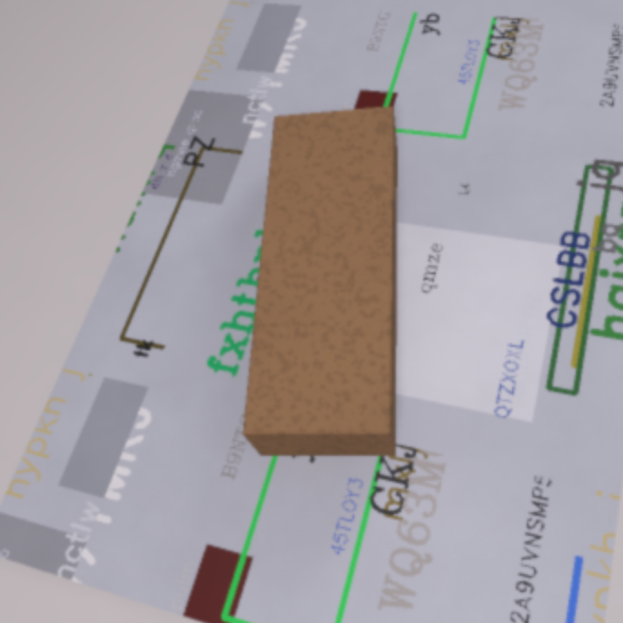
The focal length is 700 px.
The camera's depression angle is 60°.
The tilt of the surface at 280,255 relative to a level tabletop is 0°.
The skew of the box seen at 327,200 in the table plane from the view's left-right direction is 87°.
